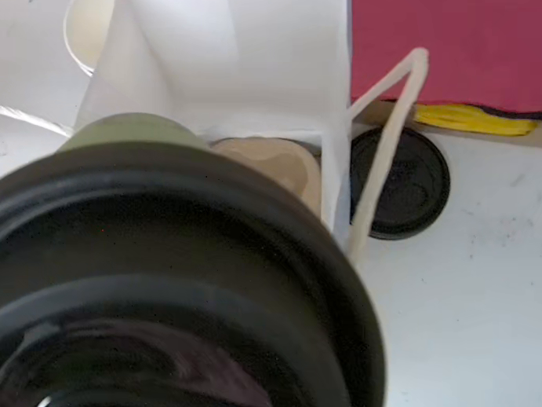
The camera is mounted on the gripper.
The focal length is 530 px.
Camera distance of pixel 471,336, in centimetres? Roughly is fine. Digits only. 47
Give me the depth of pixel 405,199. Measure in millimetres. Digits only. 465
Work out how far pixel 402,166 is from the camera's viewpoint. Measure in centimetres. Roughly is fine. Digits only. 47
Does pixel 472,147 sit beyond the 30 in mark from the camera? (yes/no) No.
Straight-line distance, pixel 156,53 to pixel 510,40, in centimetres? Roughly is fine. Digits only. 29
